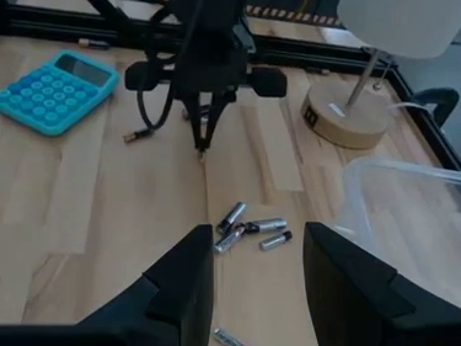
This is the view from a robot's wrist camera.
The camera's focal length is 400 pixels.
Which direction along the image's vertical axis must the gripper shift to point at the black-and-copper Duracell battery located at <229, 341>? down
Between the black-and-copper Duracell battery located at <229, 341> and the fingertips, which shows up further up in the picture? the fingertips
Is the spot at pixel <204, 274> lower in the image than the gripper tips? yes
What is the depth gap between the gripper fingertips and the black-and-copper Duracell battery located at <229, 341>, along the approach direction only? 8.1 inches
